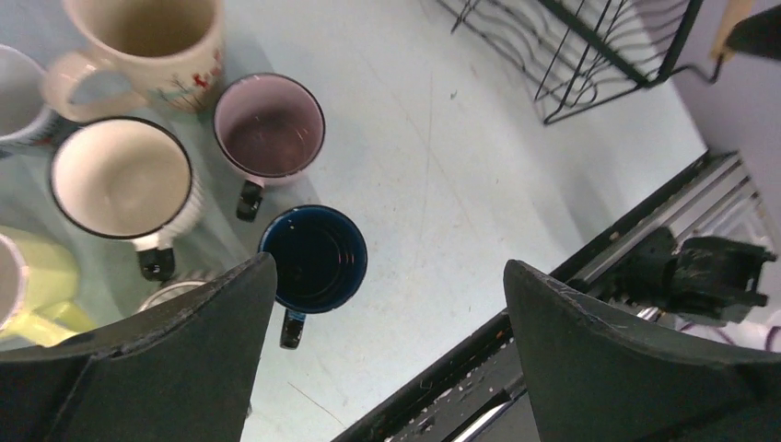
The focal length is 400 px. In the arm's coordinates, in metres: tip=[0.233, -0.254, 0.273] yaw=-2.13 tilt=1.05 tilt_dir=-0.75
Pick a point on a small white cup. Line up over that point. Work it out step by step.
Small white cup: pixel (23, 69)
Spot straight below the gripper: (310, 275)
Offset right in the picture ≈ -0.213 m
Offset up in the picture ≈ 0.148 m
Picture right, in the arm's axes = (cos(yaw), sin(yaw)) = (cos(-2.13), sin(-2.13)) = (-0.531, -0.848)
Picture up, in the arm's axes = (-sin(yaw), cos(yaw)) = (0.848, -0.531)
Move = offset right × picture right + offset up × picture up = -0.213 × (-0.531, -0.848) + 0.148 × (0.848, -0.531) = (0.239, 0.102) m
Goal = tip + move = (0.233, -0.254) + (0.239, 0.102) = (0.472, -0.152) m
Distance to move = √(0.239² + 0.102²) = 0.260 m
Lined up to begin with (within 0.02 m)? 0.260 ≥ 0.02, so no
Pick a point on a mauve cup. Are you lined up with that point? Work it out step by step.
Mauve cup: pixel (269, 120)
Spot straight below the gripper: (310, 275)
Offset right in the picture ≈ -0.043 m
Offset up in the picture ≈ 0.154 m
Picture right, in the arm's axes = (cos(yaw), sin(yaw)) = (cos(-2.13), sin(-2.13)) = (-0.531, -0.848)
Picture up, in the arm's axes = (-sin(yaw), cos(yaw)) = (0.848, -0.531)
Move = offset right × picture right + offset up × picture up = -0.043 × (-0.531, -0.848) + 0.154 × (0.848, -0.531) = (0.153, -0.045) m
Goal = tip + move = (0.233, -0.254) + (0.153, -0.045) = (0.386, -0.299) m
Distance to move = √(0.153² + (-0.045)²) = 0.159 m
Lined up (within 0.02 m)? 0.159 ≥ 0.02, so no
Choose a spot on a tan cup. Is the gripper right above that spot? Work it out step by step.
Tan cup: pixel (156, 39)
Spot straight below the gripper: (310, 275)
Offset right in the picture ≈ -0.132 m
Offset up in the picture ≈ 0.186 m
Picture right, in the arm's axes = (cos(yaw), sin(yaw)) = (cos(-2.13), sin(-2.13)) = (-0.531, -0.848)
Picture up, in the arm's axes = (-sin(yaw), cos(yaw)) = (0.848, -0.531)
Move = offset right × picture right + offset up × picture up = -0.132 × (-0.531, -0.848) + 0.186 × (0.848, -0.531) = (0.228, 0.013) m
Goal = tip + move = (0.233, -0.254) + (0.228, 0.013) = (0.461, -0.241) m
Distance to move = √(0.228² + 0.013²) = 0.228 m
Lined up (within 0.02 m)? 0.228 ≥ 0.02, so no
